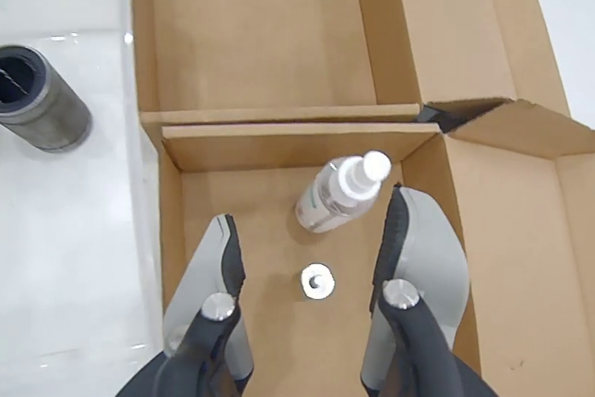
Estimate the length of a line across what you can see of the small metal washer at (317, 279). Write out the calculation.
Physical size: about 3.0 cm
Opposite edges: (317, 263), (317, 299)
Size in pixels = 299 - 263 = 36 px
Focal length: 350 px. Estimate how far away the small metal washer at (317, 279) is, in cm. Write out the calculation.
Distance from the camera = focal length * physical size / size in pixels = 350 * 3.0 / 36 = 29.2 cm
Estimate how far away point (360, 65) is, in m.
0.351
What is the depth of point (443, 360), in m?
0.074
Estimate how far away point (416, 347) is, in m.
0.077
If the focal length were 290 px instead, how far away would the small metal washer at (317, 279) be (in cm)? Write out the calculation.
Distance from the camera = focal length * physical size / size in pixels = 290 * 3.0 / 36 = 24.2 cm
